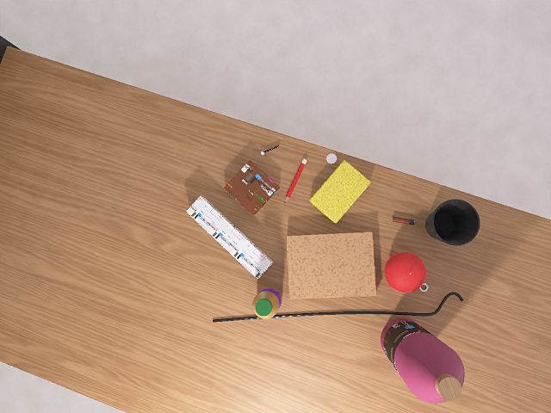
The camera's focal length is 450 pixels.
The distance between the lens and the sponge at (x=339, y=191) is 90.7 centimetres.
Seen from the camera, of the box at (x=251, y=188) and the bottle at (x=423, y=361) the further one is the box.
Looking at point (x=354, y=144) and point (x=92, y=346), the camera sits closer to point (x=92, y=346).
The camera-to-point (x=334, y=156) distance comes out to 94.1 centimetres.
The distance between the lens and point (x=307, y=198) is 93.9 centimetres.
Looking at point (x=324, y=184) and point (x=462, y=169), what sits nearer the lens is point (x=324, y=184).
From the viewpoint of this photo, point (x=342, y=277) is 89.1 centimetres away.
